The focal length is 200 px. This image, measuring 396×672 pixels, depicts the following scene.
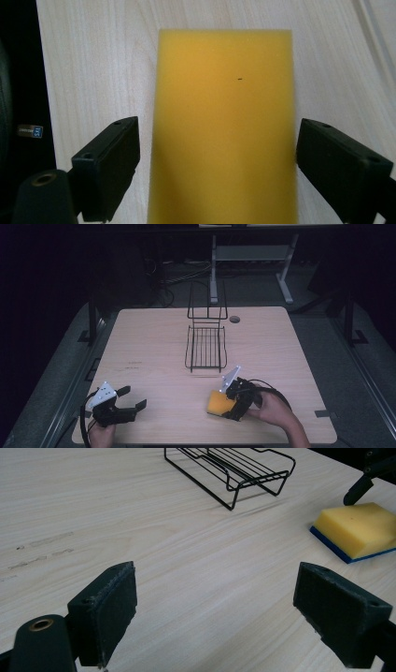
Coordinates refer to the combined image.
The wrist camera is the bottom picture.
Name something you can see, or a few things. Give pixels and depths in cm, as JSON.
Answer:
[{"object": "sponge", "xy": [358, 528], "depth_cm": 24.5}, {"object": "rack", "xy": [234, 466], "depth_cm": 40.4}]

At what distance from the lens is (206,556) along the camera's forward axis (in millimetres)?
224

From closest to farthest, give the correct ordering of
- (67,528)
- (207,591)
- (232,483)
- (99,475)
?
(207,591) → (67,528) → (99,475) → (232,483)

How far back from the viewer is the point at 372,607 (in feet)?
0.20

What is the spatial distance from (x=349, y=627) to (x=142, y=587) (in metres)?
0.16

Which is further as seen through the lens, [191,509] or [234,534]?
[191,509]

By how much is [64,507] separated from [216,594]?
0.709 feet

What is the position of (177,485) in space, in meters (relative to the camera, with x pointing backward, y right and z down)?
(-0.322, -0.031, -0.118)

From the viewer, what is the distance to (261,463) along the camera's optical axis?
44.0 centimetres

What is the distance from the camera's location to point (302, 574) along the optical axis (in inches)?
3.55

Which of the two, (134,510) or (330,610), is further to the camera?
(134,510)

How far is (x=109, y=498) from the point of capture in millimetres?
275

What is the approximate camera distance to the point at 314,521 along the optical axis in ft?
0.91

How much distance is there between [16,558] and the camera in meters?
0.19

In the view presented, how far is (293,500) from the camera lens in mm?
342

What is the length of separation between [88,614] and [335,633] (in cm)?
8.7

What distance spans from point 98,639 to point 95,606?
0.01 metres

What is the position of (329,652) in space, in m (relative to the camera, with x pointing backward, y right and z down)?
(-0.168, 0.111, 0.077)
